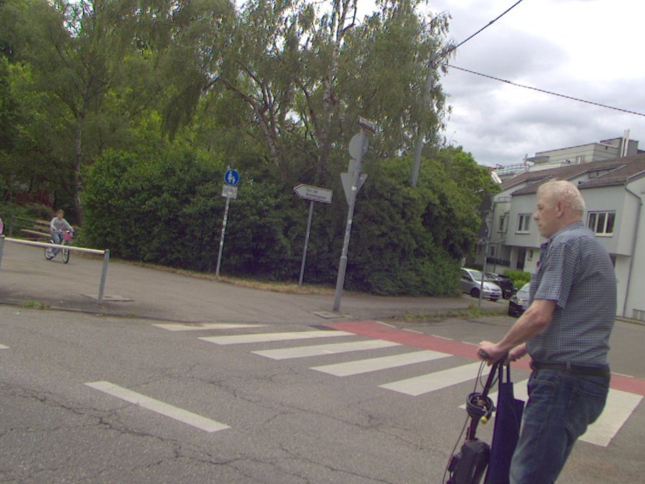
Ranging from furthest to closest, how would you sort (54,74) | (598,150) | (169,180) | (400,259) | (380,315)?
(598,150)
(54,74)
(400,259)
(169,180)
(380,315)

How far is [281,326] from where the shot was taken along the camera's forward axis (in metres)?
11.5

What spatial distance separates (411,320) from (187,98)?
470 inches

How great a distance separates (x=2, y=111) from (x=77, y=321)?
2729 centimetres

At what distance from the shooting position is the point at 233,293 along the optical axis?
47.5 ft

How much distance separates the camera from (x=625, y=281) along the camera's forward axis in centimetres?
242

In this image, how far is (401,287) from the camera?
72.3ft

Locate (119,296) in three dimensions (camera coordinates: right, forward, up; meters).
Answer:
(-3.74, 11.33, -0.97)

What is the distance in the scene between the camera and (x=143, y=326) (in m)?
9.29

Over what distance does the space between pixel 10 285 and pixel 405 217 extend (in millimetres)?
14289

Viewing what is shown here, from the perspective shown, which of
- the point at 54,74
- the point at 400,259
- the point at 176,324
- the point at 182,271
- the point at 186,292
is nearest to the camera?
the point at 176,324

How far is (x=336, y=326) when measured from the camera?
1273 cm

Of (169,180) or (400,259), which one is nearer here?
(169,180)

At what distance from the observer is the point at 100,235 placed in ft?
67.6

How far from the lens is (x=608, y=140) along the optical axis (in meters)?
65.4

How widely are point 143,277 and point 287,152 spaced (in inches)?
331

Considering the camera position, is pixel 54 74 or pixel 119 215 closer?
pixel 119 215

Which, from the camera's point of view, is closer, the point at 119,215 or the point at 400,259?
the point at 119,215

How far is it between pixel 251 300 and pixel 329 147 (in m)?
7.39

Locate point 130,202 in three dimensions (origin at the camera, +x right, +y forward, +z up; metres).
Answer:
(-6.21, 19.79, 1.24)

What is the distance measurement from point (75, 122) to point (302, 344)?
28.7m

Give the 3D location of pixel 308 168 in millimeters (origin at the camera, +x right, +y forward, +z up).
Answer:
(-519, 21543, 2451)

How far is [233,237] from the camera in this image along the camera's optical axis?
18.2m
